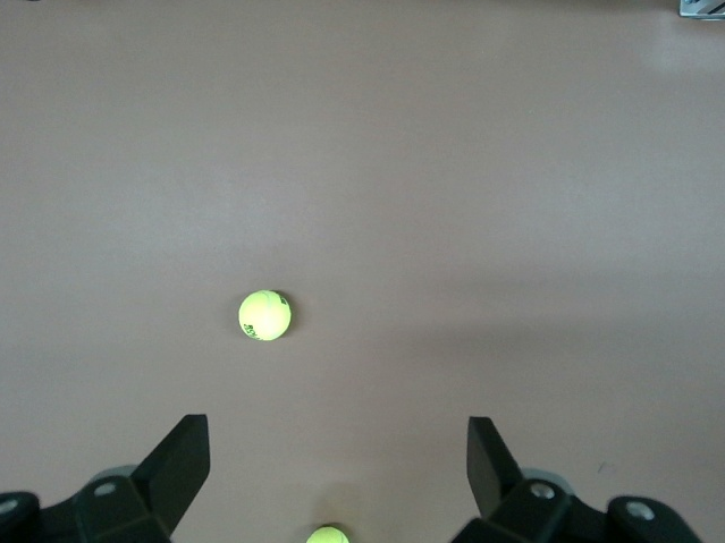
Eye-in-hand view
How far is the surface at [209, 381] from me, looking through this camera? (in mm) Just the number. 637
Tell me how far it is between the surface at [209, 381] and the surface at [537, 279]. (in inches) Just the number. 19.6
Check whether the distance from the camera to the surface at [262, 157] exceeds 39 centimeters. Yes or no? Yes.
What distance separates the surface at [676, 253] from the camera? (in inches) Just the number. 24.8
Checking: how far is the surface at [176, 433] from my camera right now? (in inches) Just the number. 5.4
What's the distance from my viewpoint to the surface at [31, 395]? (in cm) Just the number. 63.4
